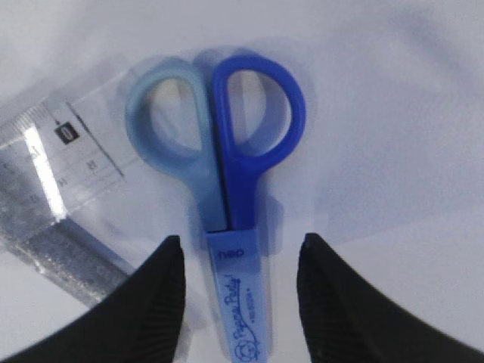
* **offset from gripper axis to the blue scissors near (221,175):** Left: 0.006 metres, up: 0.022 metres
* **TCP approach distance the blue scissors near (221,175):** 0.007 metres
